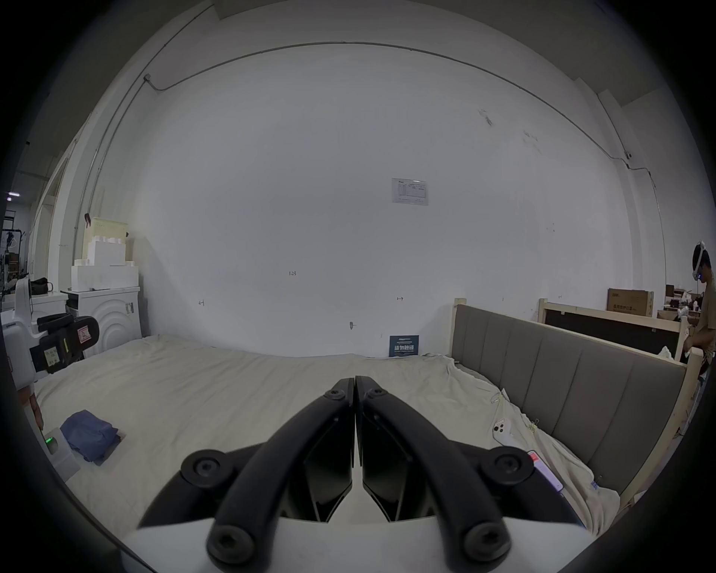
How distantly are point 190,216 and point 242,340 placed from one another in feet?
2.988

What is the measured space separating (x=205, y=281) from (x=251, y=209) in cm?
54.7

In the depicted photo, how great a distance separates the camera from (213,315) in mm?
1136

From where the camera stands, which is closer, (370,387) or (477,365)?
(370,387)

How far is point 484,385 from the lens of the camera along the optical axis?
66.2 centimetres

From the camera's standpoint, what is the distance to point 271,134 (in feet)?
3.577

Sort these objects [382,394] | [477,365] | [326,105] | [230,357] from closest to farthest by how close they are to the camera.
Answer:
[382,394], [477,365], [230,357], [326,105]

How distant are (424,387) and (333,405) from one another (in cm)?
81.3

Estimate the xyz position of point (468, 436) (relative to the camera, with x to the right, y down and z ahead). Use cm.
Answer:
(30.8, 41.6, 44.1)

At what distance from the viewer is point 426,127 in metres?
1.147

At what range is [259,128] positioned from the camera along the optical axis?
107.9cm

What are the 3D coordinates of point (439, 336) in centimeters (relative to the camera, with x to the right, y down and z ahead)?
(49.6, 30.0, 120.9)

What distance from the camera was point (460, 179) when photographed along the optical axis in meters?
1.177

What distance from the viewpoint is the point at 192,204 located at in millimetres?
1087

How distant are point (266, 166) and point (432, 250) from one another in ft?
3.762

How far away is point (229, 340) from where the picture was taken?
1.146 meters

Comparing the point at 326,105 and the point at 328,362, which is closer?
the point at 328,362

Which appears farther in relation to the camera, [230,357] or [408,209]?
[408,209]

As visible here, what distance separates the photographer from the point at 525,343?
0.534 metres

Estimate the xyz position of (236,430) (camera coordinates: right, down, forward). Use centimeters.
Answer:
(-34.7, 40.7, 44.7)

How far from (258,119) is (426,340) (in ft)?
6.114

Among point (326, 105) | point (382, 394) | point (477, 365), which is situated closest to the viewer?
point (382, 394)

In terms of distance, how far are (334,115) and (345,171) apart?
18.33 inches
